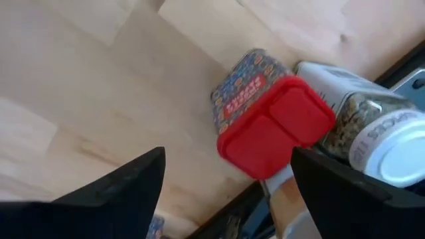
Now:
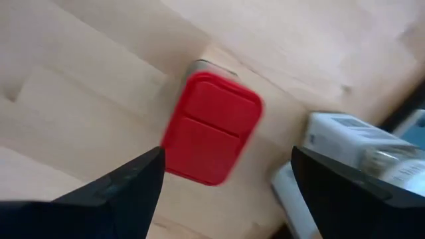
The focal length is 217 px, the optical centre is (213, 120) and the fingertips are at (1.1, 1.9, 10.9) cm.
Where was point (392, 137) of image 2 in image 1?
[383, 89]
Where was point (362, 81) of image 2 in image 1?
[364, 32]
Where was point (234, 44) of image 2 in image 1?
out of view
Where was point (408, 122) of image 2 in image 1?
[404, 81]
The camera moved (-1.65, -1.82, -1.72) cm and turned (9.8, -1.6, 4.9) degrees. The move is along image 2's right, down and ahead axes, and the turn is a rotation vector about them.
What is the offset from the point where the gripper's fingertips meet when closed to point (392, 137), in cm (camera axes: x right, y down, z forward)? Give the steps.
Same point in image 1: (383, 89)
Lens distortion: small
Without the rotation = (383, 89) rotated by (-9.8, 1.6, -4.9) degrees = (389, 111)
Parallax in y = 111 - 137 = -26 px
Pixels from centre = 111 - 120 = -9 px
Depth = (focal length * move down - pixels from centre * move ahead) / parallax = (217 * (-1.82) - (-9) * (-1.72)) / (-26) = (-394.94 - 15.48) / (-26) = -410.42 / (-26) = 15.8 cm
Right of the camera ~ 13.2 cm
Down from the camera ~ 1.3 cm
Offset = (right, down, depth) - fingertips = (13.2, 1.3, 15.8) - (1.1, 1.9, 10.9) = (12.1, -0.6, 4.9) cm
Would closing now pinch that exact spot? no
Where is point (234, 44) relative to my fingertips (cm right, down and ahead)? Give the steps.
Same point in image 1: out of view, so can't triangulate
Depth by eye ~ 18.8 cm
Right of the camera = (x - centre x) * depth / focal length = (234 - 213) * 18.8 / 217 = 1.8 cm
Down from the camera = (y - centre y) * depth / focal length = (44 - 120) * 18.8 / 217 = -6.6 cm
Offset = (right, down, depth) - fingertips = (1.8, -6.6, 18.8) - (1.1, 1.9, 10.9) = (0.7, -8.5, 7.9) cm
Would closing now pinch that exact spot? no
